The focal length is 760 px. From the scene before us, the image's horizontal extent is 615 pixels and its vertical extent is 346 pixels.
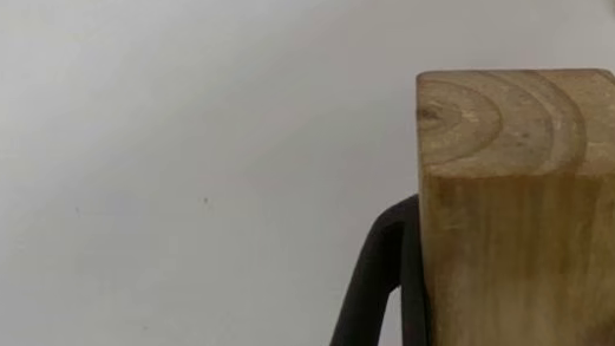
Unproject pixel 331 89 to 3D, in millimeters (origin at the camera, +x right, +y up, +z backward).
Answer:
(7, 22, -207)

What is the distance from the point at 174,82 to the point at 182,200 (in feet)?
0.112

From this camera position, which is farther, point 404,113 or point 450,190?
point 404,113

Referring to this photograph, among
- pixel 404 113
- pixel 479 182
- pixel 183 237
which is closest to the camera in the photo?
pixel 479 182

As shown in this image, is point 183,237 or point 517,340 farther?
point 183,237

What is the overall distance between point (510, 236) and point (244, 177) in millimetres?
137

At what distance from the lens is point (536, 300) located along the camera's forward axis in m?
0.095

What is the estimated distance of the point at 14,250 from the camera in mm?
246

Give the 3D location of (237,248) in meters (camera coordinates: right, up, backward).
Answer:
(-0.019, -0.023, -0.231)

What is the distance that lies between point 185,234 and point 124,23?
2.37 inches

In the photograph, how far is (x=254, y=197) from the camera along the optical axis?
223 mm

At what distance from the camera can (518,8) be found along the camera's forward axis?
0.189 m

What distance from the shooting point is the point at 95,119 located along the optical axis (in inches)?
8.79

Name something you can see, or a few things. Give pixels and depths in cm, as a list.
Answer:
- light-wood arched block (531, 256): 9.2 cm

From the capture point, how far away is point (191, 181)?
22.5 cm

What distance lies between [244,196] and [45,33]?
0.209 feet

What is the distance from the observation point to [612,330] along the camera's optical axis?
9.5cm

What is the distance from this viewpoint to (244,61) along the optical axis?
0.684ft
